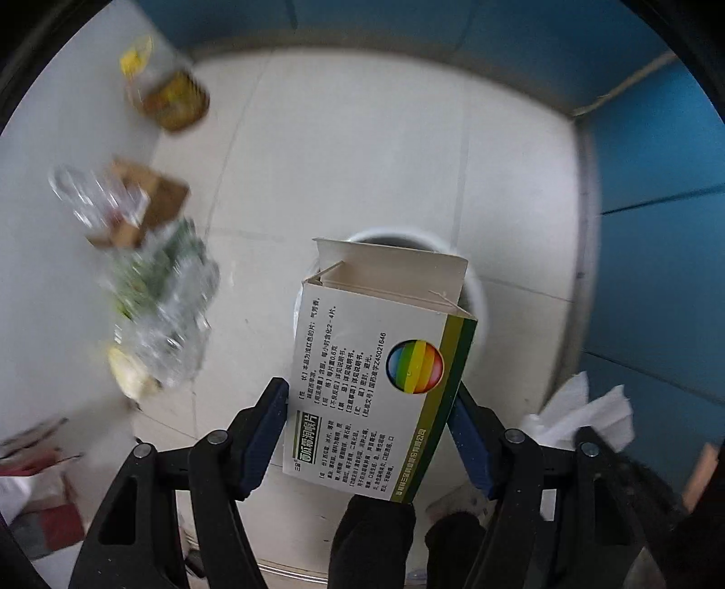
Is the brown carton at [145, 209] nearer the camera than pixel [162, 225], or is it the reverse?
The brown carton at [145, 209]

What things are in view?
There is a printed box in a gripper, a round white container, a bottle with a yellow cap, a brown carton, clear plastic bags and some white tissue on a tiled floor.

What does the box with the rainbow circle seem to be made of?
It seems to be made of thin cardboard.

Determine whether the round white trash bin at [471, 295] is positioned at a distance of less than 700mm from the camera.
Yes

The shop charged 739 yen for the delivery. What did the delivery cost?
739 yen

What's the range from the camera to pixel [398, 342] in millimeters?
97mm

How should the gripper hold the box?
Gently, so it isn't crushed

